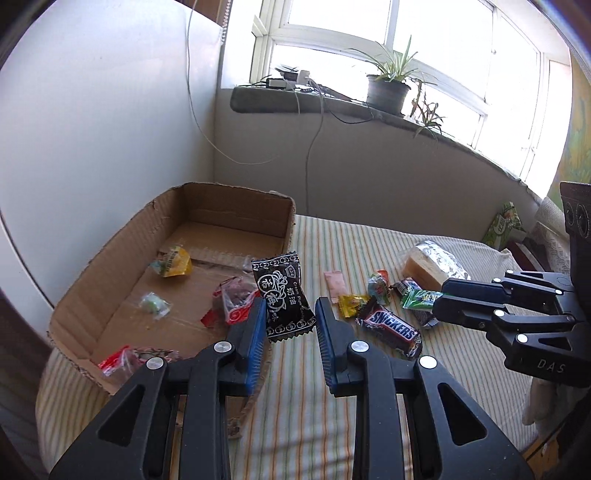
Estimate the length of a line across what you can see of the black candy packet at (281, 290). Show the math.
Physical span ≈ 4.7 cm
Endpoints: (273, 257), (293, 337)
Apparent span = sqrt((293 - 273)^2 + (337 - 257)^2) = 82 px
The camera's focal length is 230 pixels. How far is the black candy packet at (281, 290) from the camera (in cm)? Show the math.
Distance from the camera = focal length * physical span / apparent span = 230 * 4.7 / 82 = 13.2 cm
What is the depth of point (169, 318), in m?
0.186
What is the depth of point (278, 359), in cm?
17.9
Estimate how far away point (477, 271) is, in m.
0.315
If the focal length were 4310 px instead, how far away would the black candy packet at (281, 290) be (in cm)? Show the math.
Distance from the camera = focal length * physical span / apparent span = 4310 * 4.7 / 82 = 247.0 cm
